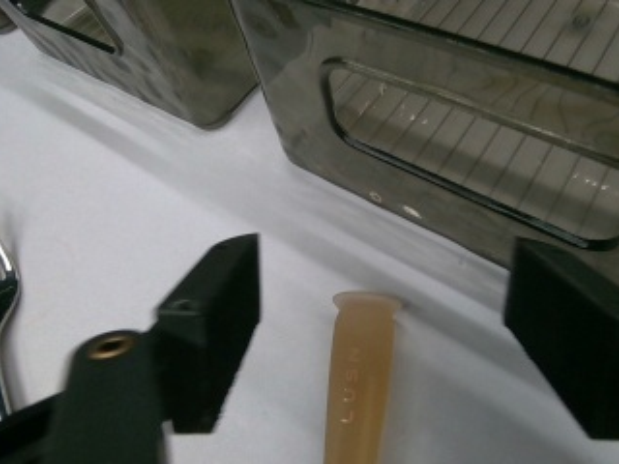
How far is it from point (298, 248) over to the tan translucent handle at (358, 377)? -> 5.3cm
Where along the depth axis is the tan translucent handle at (358, 377), counting from the camera? -> 12.1cm
Please identify which of point (567, 196) and point (240, 47) is nearest the camera. -> Point (567, 196)
